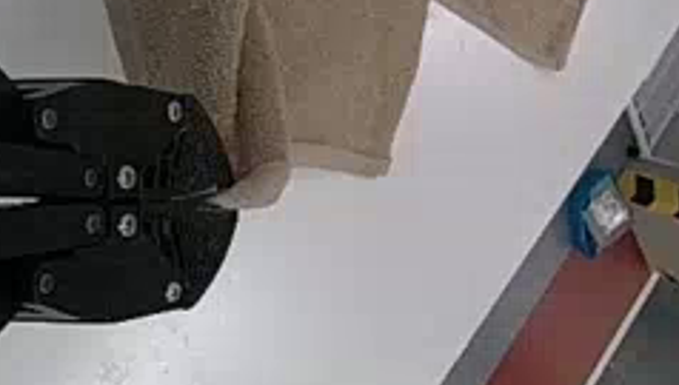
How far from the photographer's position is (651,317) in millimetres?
3168

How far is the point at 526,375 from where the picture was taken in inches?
96.13

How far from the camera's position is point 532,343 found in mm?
2395

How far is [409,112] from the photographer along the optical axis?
474mm

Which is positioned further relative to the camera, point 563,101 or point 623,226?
point 623,226

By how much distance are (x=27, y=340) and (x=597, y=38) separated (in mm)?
539

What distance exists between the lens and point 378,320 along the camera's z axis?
528 mm

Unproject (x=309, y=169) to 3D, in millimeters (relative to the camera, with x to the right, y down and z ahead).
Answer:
(-19, -16, 439)

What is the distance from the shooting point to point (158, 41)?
333mm

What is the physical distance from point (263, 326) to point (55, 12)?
241mm

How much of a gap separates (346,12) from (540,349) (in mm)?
2338

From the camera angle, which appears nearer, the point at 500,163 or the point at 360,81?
the point at 360,81

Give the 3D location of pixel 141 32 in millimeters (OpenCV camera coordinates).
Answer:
(-99, -81, 335)

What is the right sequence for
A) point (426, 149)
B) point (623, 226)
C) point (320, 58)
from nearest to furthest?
point (320, 58), point (426, 149), point (623, 226)

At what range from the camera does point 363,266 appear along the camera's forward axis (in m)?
0.50

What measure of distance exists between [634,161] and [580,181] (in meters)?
0.33

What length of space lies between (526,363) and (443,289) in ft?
6.72

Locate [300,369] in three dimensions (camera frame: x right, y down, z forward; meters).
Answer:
(-0.028, 0.138, 0.494)

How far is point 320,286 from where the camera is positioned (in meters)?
0.48

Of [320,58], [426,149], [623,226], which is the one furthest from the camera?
[623,226]

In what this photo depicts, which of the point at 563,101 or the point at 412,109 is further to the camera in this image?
the point at 563,101

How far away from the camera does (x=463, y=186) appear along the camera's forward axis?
540mm

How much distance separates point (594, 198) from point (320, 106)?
1993mm
